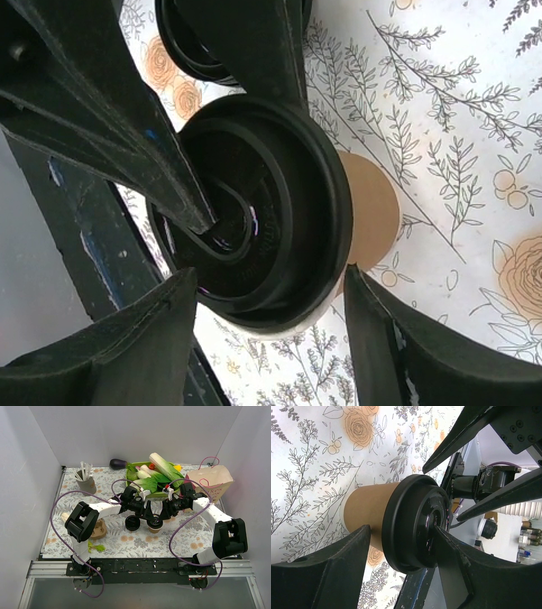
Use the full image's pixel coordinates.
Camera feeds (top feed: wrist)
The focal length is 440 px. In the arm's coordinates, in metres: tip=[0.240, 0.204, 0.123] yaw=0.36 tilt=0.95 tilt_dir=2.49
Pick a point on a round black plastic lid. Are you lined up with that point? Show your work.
Round black plastic lid: at (291, 200)
Going straight down, the gripper lands at: (269, 278)
Error right in the image ≈ 0.010 m
Error up in the image ≈ 0.026 m
Image right, in the arm's axes = (cos(yaw), sin(yaw)) = (cos(0.36), sin(0.36)) = (0.936, 0.352)
Image up, in the arm's axes = (-sin(yaw), cos(yaw)) = (-0.352, 0.936)
Move = error right × image right + error up × image up = 0.010 × (0.936, 0.352) + 0.026 × (-0.352, 0.936) = (0.000, 0.028) m
Target = tip + move = (0.240, 0.204) + (0.000, 0.028) = (0.240, 0.232) m
Distance to move = √(0.000² + 0.028²) = 0.028 m
Lined up (within 0.02 m)? 0.028 ≥ 0.02, so no
